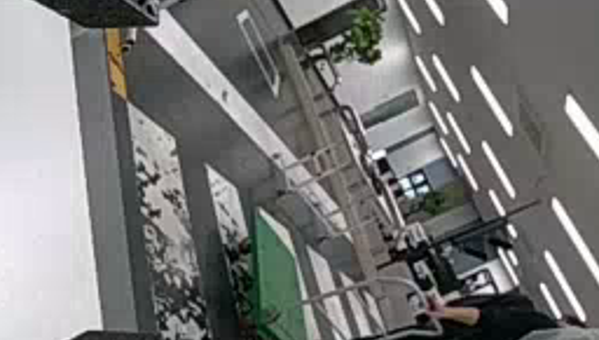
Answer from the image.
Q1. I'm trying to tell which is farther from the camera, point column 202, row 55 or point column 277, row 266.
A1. point column 202, row 55

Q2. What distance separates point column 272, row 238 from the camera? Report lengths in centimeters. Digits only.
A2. 323

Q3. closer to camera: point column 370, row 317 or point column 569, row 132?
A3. point column 569, row 132

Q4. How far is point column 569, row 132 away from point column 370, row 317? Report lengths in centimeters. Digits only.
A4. 292

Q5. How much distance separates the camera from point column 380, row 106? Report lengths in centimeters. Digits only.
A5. 700

